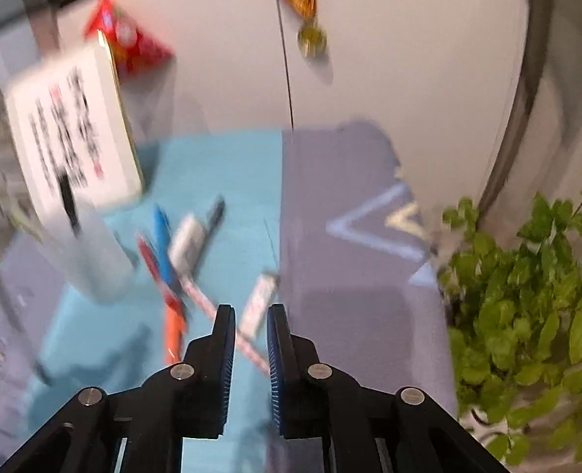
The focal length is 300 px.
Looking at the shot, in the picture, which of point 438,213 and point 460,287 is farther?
point 438,213

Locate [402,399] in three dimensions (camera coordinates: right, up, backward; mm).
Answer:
(30, -42, -67)

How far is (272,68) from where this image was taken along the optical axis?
557mm

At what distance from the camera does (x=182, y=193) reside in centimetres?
38.0

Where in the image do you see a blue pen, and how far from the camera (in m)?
[162,244], 0.286 m

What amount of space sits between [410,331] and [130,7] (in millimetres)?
722

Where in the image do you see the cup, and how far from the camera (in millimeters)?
(97,253), 241 millimeters

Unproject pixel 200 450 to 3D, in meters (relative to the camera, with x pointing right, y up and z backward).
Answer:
(-0.063, -0.164, -0.181)

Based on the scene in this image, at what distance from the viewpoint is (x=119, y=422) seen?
0.187ft

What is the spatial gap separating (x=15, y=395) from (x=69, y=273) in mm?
164

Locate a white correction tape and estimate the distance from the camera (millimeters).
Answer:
(188, 241), 296 millimeters

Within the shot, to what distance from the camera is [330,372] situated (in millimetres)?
79

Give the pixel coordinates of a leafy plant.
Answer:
(539, 317)

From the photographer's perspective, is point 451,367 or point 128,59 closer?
point 451,367

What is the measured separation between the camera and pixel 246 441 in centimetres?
18.8

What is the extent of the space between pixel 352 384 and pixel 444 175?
0.78m

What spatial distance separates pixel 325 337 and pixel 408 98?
21.86 inches

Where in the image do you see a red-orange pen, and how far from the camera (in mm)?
[169, 317], 251 mm

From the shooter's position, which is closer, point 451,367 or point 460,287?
point 451,367

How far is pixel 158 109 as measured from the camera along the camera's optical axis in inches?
24.81

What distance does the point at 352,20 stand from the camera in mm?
463

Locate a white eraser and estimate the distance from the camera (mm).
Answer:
(259, 300), 261 mm

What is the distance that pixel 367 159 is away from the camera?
40.2 centimetres
